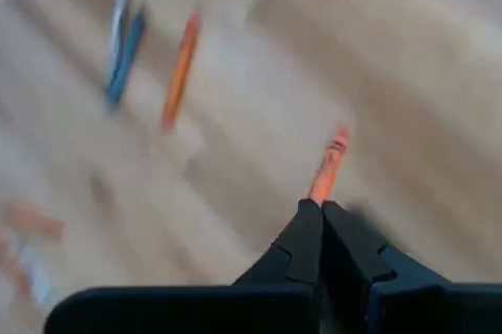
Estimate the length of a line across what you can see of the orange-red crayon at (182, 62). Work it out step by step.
Actual span ≈ 9.5 cm
Edge pixels: (166, 130), (195, 14)
Span in the image = √((195 - 166)² + (130 - 14)²) = 120 px
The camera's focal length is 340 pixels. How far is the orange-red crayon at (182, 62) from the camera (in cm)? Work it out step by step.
Distance from the camera = focal length · actual span / span in the image = 340 · 9.5 / 120 = 26.9 cm
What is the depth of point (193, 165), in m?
0.273
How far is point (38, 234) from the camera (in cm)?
34.0
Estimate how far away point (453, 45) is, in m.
0.204
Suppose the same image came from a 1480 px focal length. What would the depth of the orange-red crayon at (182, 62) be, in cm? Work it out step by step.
Distance from the camera = focal length · actual span / span in the image = 1480 · 9.5 / 120 = 117.2 cm
